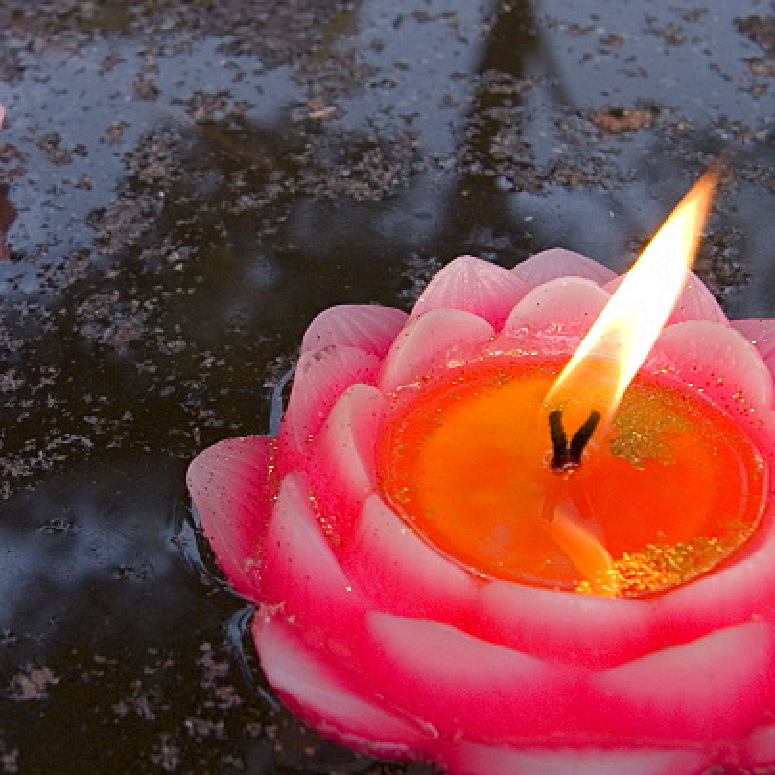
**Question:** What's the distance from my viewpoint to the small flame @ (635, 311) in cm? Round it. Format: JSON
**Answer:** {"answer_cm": 30}

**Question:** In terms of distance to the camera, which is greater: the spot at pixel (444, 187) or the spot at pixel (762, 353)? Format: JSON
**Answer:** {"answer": "spot at pixel (444, 187)"}

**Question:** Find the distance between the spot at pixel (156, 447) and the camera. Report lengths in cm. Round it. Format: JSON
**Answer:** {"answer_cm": 33}

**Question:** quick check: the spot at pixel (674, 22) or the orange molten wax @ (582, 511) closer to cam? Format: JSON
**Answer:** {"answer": "orange molten wax @ (582, 511)"}

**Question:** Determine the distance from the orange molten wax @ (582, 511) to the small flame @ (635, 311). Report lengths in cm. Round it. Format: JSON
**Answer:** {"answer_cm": 3}

